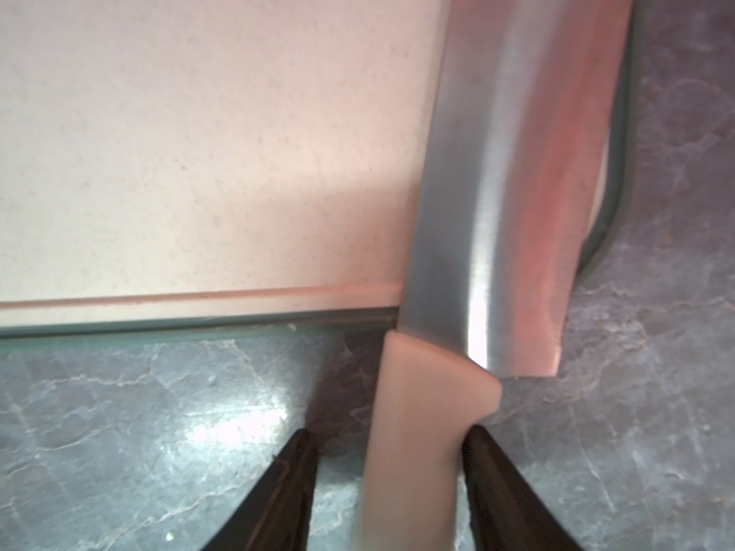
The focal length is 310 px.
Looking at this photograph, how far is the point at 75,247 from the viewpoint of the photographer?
0.289ft

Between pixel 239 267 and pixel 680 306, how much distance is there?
138 mm

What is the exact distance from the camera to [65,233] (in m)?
0.09

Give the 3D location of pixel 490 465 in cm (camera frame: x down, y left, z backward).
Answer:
(4.5, -3.2, -7.8)

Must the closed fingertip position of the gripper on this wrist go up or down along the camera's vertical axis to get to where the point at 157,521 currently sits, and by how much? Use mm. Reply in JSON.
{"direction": "down", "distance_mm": 24}

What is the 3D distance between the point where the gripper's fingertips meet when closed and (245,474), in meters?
0.05

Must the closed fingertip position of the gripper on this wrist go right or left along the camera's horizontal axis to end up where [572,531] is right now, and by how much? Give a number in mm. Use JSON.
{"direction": "right", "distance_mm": 66}

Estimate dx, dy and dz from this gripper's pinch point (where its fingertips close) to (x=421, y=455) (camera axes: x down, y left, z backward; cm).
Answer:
(-0.6, -0.7, 1.6)

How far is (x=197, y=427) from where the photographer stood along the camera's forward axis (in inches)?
3.89

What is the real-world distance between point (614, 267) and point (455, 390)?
0.06 metres

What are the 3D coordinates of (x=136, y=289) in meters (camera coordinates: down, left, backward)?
(0.003, 0.064, -0.090)

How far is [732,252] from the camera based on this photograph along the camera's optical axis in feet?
0.30

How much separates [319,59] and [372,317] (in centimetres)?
6.8

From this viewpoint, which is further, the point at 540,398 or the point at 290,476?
the point at 540,398

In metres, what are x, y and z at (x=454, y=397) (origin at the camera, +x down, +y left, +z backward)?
(0.030, -0.023, -0.080)

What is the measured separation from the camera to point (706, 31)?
0.08 meters

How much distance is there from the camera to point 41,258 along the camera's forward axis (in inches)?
3.48

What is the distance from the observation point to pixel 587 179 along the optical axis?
3.30 inches

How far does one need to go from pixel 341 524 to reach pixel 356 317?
6.6 cm

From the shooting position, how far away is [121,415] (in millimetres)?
98

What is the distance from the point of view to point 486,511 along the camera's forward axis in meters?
0.07

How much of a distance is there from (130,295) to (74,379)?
0.03 m

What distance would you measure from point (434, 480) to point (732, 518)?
0.12 meters

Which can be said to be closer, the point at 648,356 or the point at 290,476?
the point at 290,476
